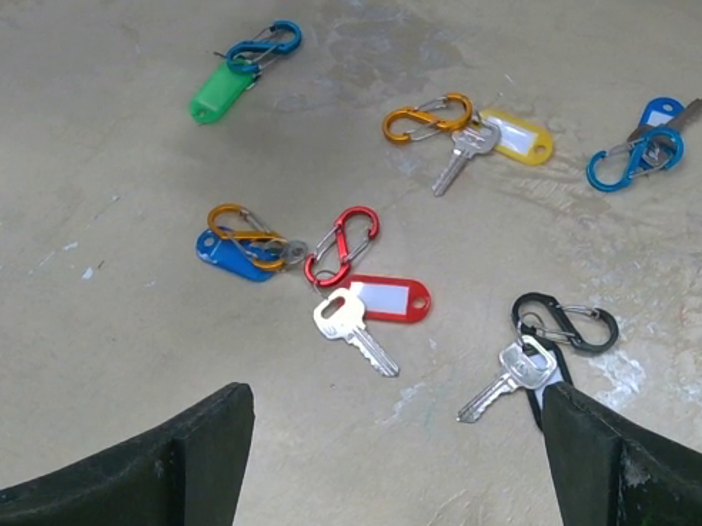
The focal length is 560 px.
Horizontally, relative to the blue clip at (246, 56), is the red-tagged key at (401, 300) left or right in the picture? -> right
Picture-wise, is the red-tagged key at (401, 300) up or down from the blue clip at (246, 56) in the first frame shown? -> down
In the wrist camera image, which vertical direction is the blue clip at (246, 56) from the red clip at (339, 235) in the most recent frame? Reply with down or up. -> up
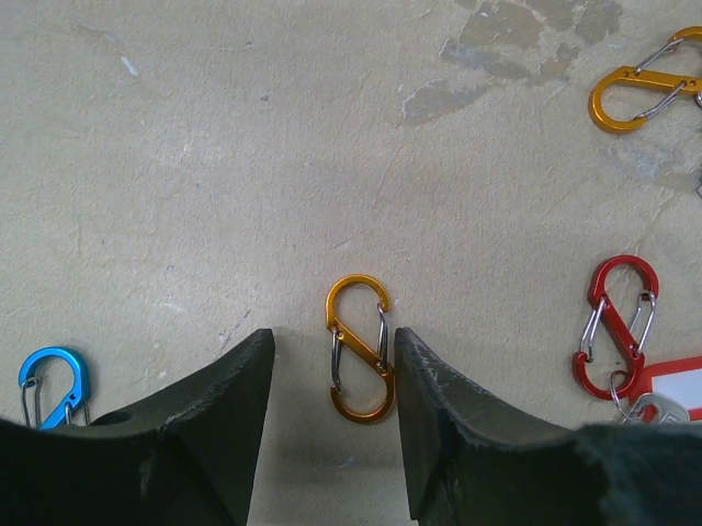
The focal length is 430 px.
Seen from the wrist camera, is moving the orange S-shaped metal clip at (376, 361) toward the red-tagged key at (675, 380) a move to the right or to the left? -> right
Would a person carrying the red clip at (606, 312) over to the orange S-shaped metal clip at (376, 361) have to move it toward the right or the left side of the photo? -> left
